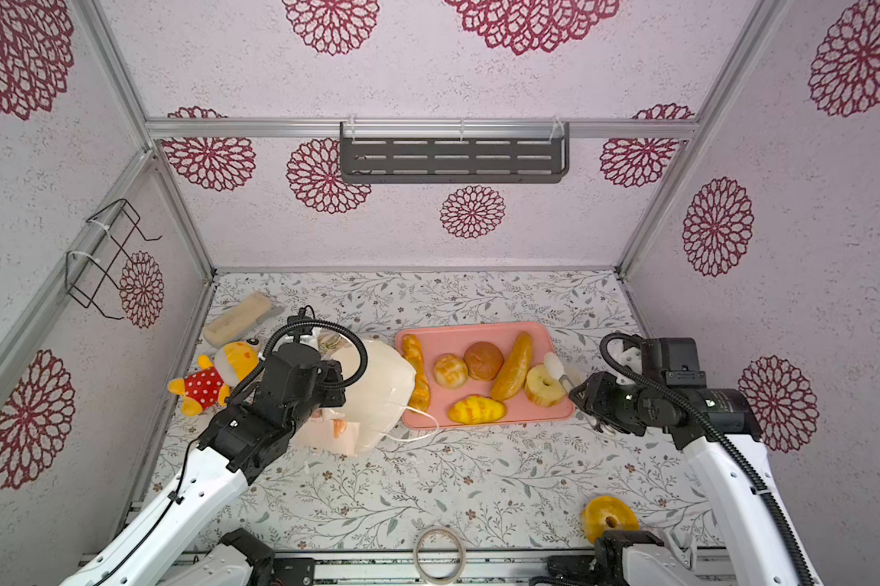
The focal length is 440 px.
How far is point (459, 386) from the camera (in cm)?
98.9
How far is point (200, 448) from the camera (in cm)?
49.9
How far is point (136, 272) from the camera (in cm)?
95.5
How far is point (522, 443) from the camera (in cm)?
92.3
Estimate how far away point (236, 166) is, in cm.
103.5
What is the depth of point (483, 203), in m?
1.134
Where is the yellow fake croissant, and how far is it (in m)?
(470, 409), 0.929 m
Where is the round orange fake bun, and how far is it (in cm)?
(484, 361), 99.0 cm
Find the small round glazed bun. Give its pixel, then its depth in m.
(450, 371), 0.982 m
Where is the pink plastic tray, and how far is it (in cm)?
(438, 342), 108.7 cm
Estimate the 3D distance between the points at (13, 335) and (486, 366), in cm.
83.9
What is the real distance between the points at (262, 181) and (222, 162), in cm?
9.5
